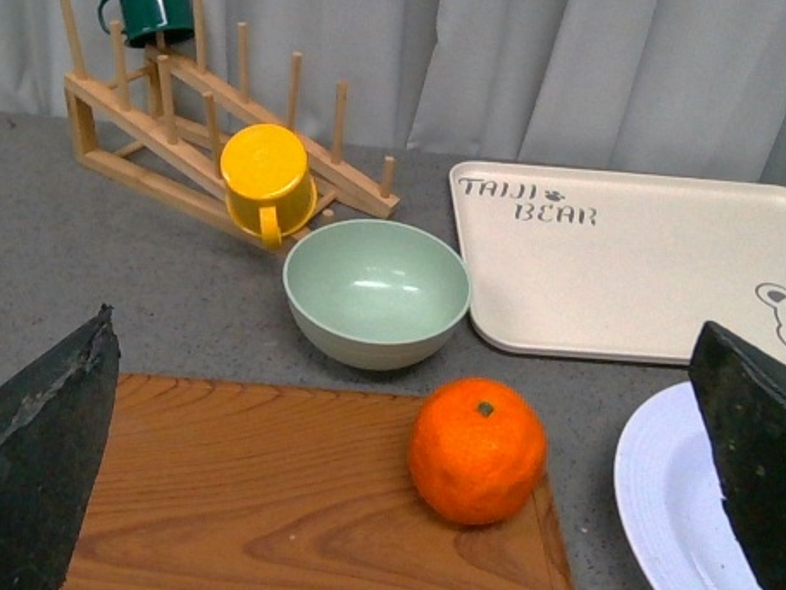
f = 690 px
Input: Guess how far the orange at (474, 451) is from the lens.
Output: 359 mm
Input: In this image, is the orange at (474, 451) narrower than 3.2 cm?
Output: no
